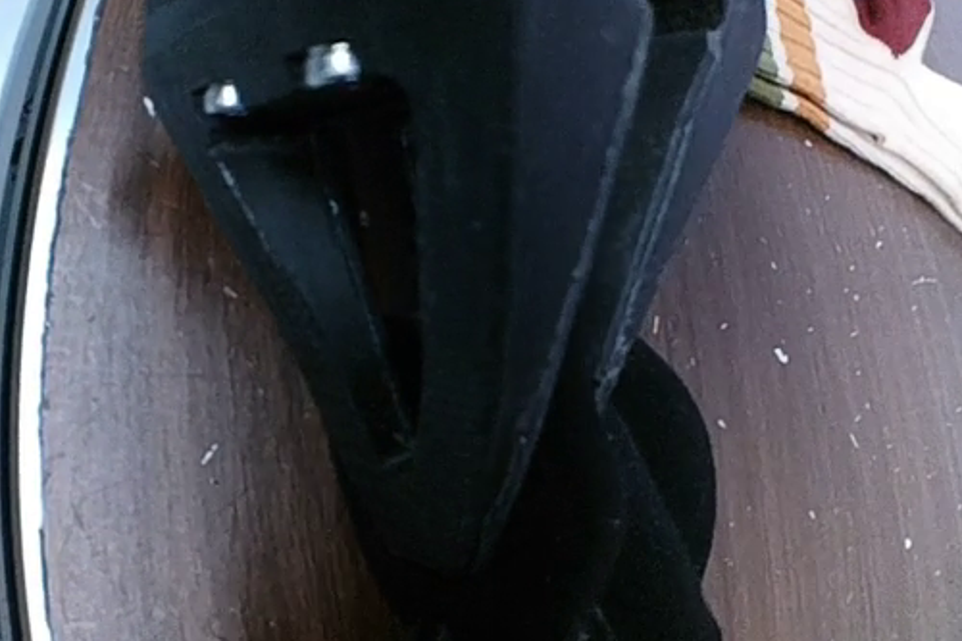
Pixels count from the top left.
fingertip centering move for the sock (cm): right: 11.4; up: 7.6
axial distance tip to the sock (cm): 14.4
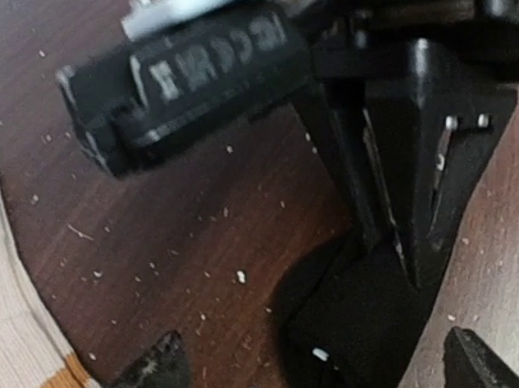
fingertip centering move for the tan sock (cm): left: 12.4; down: 6.0
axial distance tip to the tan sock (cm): 1.1
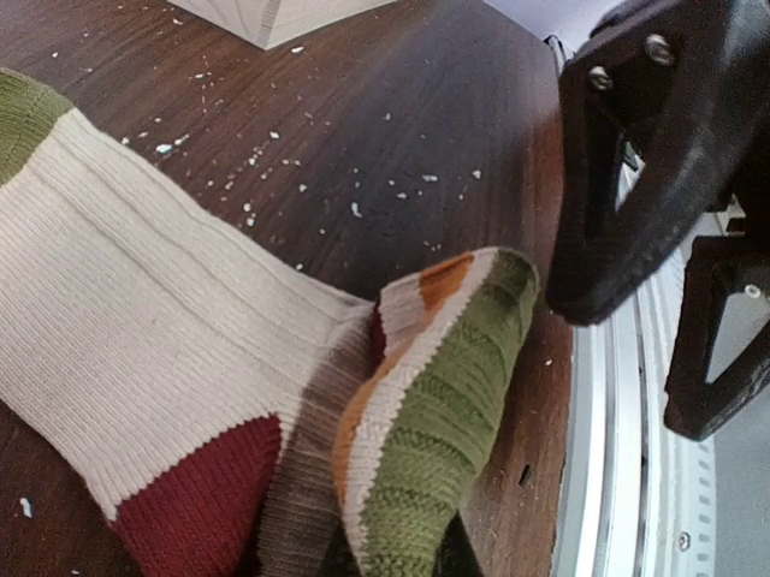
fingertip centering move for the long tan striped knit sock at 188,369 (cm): left: 5.4; up: 3.2
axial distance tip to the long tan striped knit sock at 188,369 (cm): 1.2
